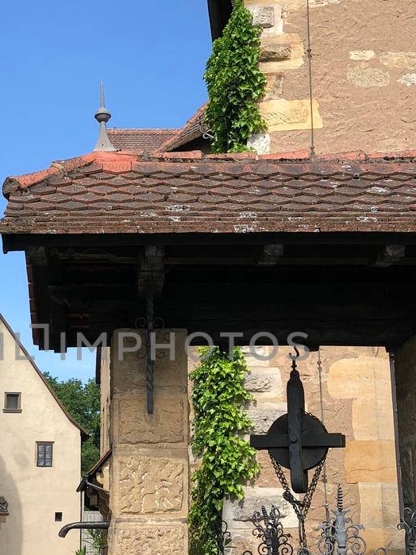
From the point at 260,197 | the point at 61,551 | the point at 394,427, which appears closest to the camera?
the point at 260,197

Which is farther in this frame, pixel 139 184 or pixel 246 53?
pixel 246 53

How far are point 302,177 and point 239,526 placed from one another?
3.56m

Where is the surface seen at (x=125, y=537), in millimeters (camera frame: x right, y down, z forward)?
(-395, 1256, 4780)

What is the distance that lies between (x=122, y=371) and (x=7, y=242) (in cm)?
97

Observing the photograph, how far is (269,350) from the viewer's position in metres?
7.96

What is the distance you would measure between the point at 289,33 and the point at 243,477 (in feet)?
12.4

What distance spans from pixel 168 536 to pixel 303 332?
126cm

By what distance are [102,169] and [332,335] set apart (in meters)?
1.48

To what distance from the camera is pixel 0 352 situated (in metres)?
37.8

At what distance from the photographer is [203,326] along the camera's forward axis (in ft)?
17.1

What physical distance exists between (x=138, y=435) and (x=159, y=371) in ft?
1.11

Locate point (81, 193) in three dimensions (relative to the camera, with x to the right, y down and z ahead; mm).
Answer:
(-592, -390, 4697)

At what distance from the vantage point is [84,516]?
42.2 meters

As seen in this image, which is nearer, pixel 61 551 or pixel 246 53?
pixel 246 53

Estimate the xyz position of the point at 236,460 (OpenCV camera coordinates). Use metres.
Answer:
(0.22, 1.42, 7.77)

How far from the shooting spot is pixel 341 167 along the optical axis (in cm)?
505

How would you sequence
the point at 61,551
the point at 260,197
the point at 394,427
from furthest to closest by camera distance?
the point at 61,551
the point at 394,427
the point at 260,197

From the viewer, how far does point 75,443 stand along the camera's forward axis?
38.0 metres

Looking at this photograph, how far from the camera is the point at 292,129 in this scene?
8.54m

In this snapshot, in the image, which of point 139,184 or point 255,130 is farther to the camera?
point 255,130

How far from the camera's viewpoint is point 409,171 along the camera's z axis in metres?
5.05

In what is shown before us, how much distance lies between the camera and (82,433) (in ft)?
130
